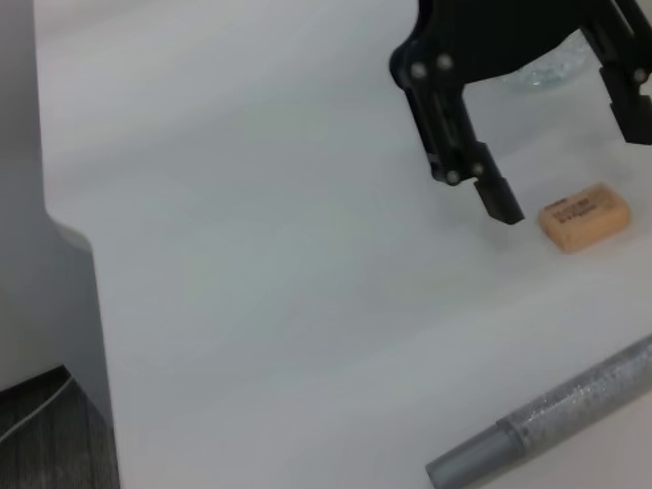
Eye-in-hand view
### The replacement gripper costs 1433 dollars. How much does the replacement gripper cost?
1433 dollars

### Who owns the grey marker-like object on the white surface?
Can't tell from the photo.

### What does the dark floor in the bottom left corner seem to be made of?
It seems to be made of wood or a wood-look material.

### i need the depth for the spot at pixel (x=499, y=250)
I need it in cm. Answer in a sentence.
The depth of the spot at pixel (x=499, y=250) is 35.5 centimetres.

### how far away is the spot at pixel (x=298, y=471) from the camera in this shot
I need it in cm. Answer in a sentence.
Seen from the camera, the spot at pixel (x=298, y=471) lies at a depth of 29.9 centimetres.

### I want to know how far the tan eraser @ (x=586, y=214) is from the camera. I need it in cm. Answer in a sentence.
The tan eraser @ (x=586, y=214) has a depth from the camera of 34.3 centimetres.

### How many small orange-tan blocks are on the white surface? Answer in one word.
One

